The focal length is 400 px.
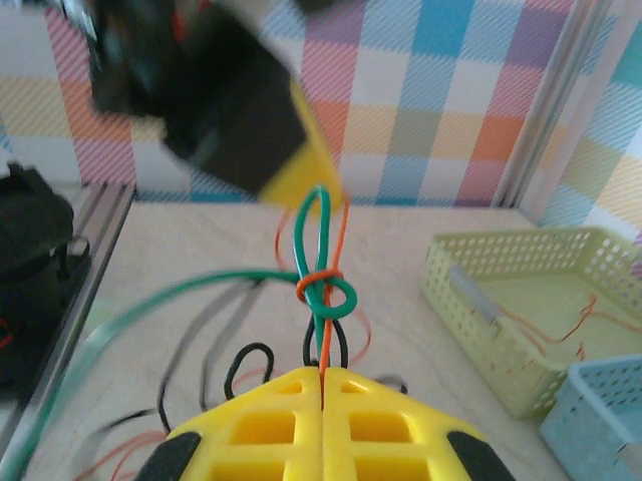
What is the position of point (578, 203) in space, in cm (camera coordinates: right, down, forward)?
(45.4, -6.6, 67.7)

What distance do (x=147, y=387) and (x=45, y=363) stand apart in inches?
3.83

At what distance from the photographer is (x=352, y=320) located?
45.4 cm

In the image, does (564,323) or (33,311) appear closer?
(33,311)

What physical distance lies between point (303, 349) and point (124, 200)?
1.316ft

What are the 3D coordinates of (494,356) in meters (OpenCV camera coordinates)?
(0.171, 0.110, 0.378)

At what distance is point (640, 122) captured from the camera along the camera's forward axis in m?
0.58

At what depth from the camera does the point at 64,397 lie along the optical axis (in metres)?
0.33

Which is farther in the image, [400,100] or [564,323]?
[400,100]

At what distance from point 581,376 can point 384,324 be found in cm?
19.3

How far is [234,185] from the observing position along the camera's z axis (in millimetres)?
172

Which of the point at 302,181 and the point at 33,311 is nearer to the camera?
the point at 302,181

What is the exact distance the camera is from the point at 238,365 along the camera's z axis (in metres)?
0.38

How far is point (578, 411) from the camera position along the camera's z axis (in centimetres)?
30.3

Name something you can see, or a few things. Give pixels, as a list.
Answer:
- knot (323, 289)
- green cable (323, 235)

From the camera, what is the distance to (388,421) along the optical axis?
0.07 meters

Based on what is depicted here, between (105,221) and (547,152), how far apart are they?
0.78m

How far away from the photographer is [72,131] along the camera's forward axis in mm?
600
